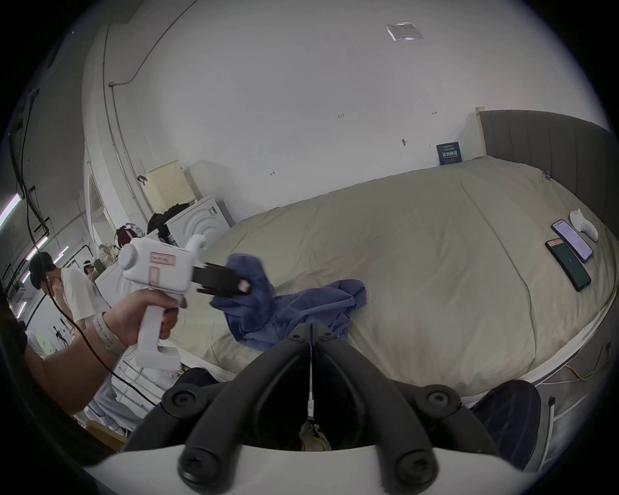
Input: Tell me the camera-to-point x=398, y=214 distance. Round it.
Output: Around 0.56 m.
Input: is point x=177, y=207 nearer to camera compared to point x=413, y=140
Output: No.
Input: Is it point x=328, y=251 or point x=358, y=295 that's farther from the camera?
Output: Point x=328, y=251.
